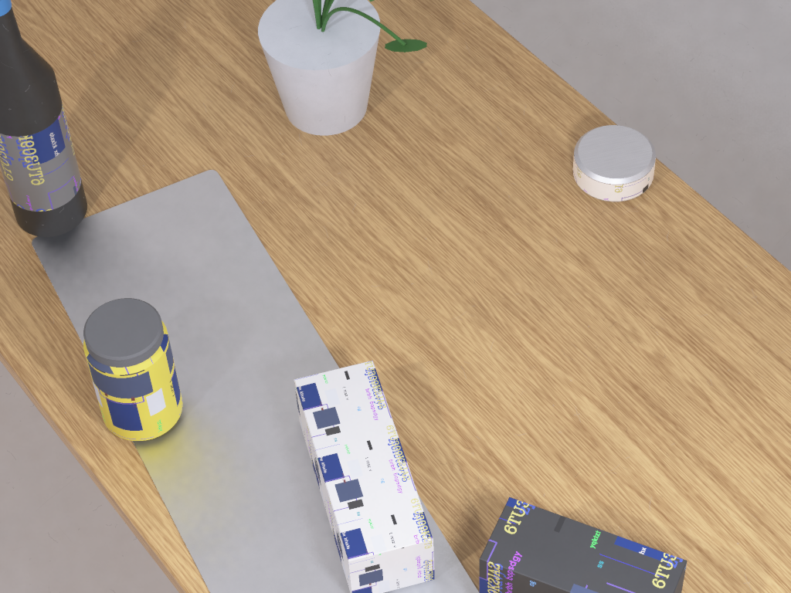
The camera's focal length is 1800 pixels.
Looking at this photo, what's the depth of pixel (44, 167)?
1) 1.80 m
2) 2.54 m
1) 1.80 m
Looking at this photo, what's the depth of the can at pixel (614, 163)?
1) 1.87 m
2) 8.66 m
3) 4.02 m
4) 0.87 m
1) 1.87 m
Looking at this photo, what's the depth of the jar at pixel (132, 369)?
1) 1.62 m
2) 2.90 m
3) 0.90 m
1) 1.62 m
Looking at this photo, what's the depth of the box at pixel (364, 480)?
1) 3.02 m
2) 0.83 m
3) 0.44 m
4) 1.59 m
4) 1.59 m
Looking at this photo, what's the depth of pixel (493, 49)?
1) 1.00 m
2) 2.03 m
2) 2.03 m
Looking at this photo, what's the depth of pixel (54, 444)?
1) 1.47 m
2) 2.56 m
2) 2.56 m
